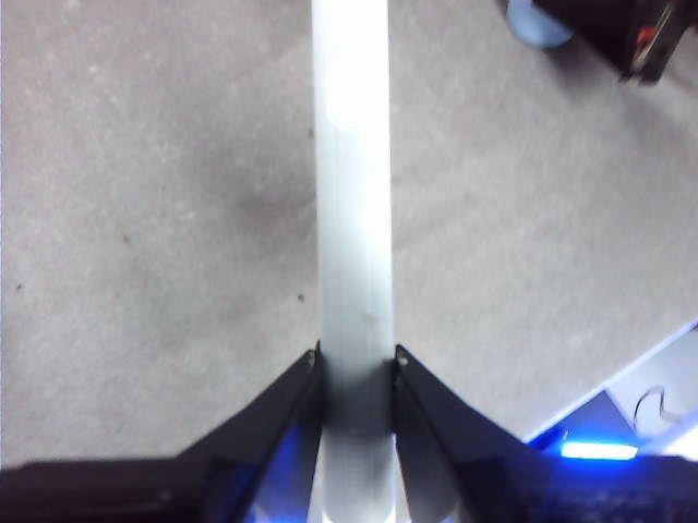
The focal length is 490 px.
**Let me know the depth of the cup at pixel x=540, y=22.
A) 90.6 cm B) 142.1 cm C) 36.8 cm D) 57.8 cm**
C

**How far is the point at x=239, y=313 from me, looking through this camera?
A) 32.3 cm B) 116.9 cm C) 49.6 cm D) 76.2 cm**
A

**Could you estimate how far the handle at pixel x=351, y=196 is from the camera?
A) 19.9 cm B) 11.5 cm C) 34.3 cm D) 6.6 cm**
B

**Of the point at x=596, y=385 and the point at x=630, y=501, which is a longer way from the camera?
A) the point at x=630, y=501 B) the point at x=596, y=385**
B

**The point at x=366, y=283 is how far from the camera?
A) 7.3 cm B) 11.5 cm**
B

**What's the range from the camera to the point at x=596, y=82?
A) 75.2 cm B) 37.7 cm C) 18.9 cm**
B

